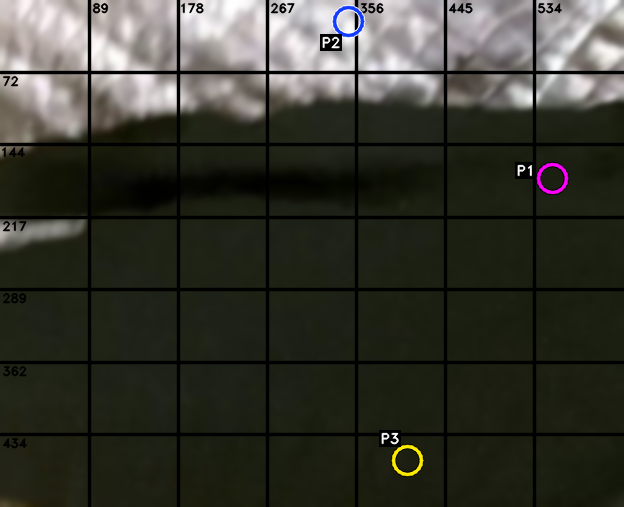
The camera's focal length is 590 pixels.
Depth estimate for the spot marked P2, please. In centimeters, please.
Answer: 42.9 centimeters
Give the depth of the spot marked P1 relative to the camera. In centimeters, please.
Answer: 25.4 centimeters
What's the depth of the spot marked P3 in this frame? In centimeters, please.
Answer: 13.9 centimeters
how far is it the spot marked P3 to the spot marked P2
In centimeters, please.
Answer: 37.2 centimeters
